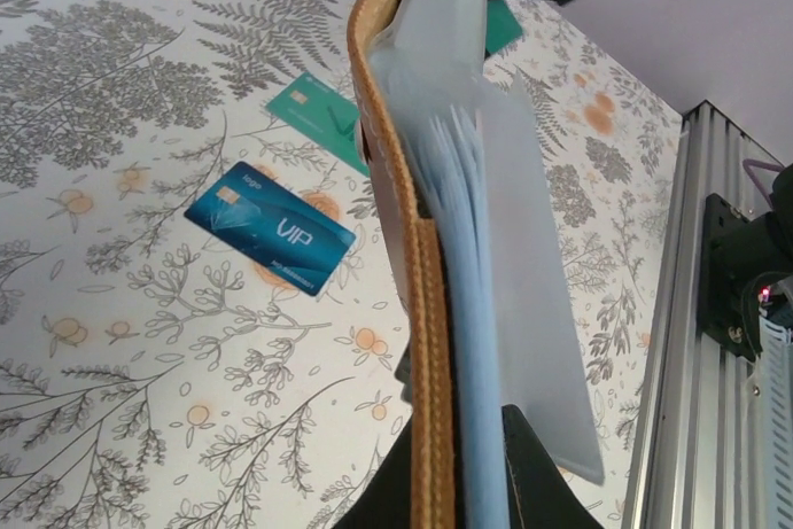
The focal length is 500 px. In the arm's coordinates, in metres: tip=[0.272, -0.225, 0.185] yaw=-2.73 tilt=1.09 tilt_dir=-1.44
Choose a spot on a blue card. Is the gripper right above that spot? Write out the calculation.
Blue card: at (249, 212)
Where the gripper would land: (289, 517)
Offset right in the image ~ -0.053 m
Offset up in the image ~ 0.156 m
Image right, in the arm's axes = (cos(yaw), sin(yaw)) = (cos(-2.73), sin(-2.73)) = (-0.916, -0.400)
Image up, in the arm's axes = (-sin(yaw), cos(yaw)) = (0.400, -0.916)
Move = offset right * image right + offset up * image up = -0.053 * (-0.916, -0.400) + 0.156 * (0.400, -0.916) = (0.111, -0.122) m
Target = tip + move = (0.272, -0.225) + (0.111, -0.122) = (0.383, -0.347) m
Length of the move = sqrt(0.111**2 + (-0.122)**2) = 0.165 m
Lined up (within 0.02 m)? 0.165 >= 0.02, so no
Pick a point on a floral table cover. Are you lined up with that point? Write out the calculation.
Floral table cover: at (185, 388)
Where the gripper would land: (289, 517)
Offset right in the image ~ -0.059 m
Offset up in the image ~ 0.051 m
Image right, in the arm's axes = (cos(yaw), sin(yaw)) = (cos(-2.73), sin(-2.73)) = (-0.916, -0.400)
Image up, in the arm's axes = (-sin(yaw), cos(yaw)) = (0.400, -0.916)
Move = offset right * image right + offset up * image up = -0.059 * (-0.916, -0.400) + 0.051 * (0.400, -0.916) = (0.074, -0.023) m
Target = tip + move = (0.272, -0.225) + (0.074, -0.023) = (0.346, -0.248) m
Length of the move = sqrt(0.074**2 + (-0.023)**2) = 0.077 m
Lined up (within 0.02 m)? 0.077 >= 0.02, so no
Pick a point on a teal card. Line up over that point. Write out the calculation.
Teal card: at (310, 107)
Where the gripper would land: (289, 517)
Offset right in the image ~ -0.034 m (measured parallel to the ground, though from here the point appears right of the landing spot)
Offset up in the image ~ 0.256 m
Image right, in the arm's axes = (cos(yaw), sin(yaw)) = (cos(-2.73), sin(-2.73)) = (-0.916, -0.400)
Image up, in the arm's axes = (-sin(yaw), cos(yaw)) = (0.400, -0.916)
Move = offset right * image right + offset up * image up = -0.034 * (-0.916, -0.400) + 0.256 * (0.400, -0.916) = (0.134, -0.221) m
Target = tip + move = (0.272, -0.225) + (0.134, -0.221) = (0.406, -0.446) m
Length of the move = sqrt(0.134**2 + (-0.221)**2) = 0.258 m
Lined up before the move (within 0.02 m)? 0.258 >= 0.02, so no
